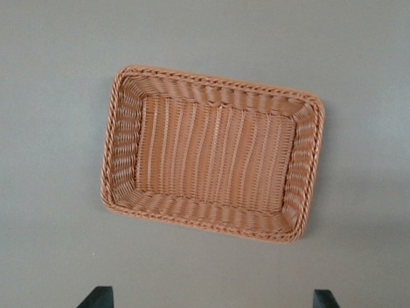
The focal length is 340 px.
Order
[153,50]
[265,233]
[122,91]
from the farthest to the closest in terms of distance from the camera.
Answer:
[153,50] > [122,91] > [265,233]

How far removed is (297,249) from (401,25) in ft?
1.403

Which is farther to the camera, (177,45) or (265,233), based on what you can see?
(177,45)

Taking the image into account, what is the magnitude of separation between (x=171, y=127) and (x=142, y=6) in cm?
21.6

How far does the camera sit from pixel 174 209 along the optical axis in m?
0.590

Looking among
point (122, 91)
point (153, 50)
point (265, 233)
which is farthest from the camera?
point (153, 50)

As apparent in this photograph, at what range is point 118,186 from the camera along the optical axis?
23.64 inches

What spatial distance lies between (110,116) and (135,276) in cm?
30.0

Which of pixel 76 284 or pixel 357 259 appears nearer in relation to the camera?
pixel 357 259

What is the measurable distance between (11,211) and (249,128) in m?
0.480

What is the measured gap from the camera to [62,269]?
66.2cm

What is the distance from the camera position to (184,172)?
0.621 metres

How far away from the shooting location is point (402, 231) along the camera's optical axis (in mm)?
567

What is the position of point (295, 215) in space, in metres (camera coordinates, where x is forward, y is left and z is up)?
(0.551, -0.151, -0.103)

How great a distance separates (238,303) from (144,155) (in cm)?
32.5

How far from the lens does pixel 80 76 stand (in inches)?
25.42

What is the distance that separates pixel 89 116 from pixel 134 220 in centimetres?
20.8

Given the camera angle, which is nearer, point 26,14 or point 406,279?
point 406,279

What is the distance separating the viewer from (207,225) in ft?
1.828

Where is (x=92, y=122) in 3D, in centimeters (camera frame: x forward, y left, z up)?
(64.5, 20.5, 5.6)

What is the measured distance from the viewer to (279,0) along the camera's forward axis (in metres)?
0.591

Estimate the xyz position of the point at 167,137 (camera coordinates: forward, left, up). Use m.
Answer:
(0.623, 0.066, 0.028)

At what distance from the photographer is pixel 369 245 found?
22.66 inches
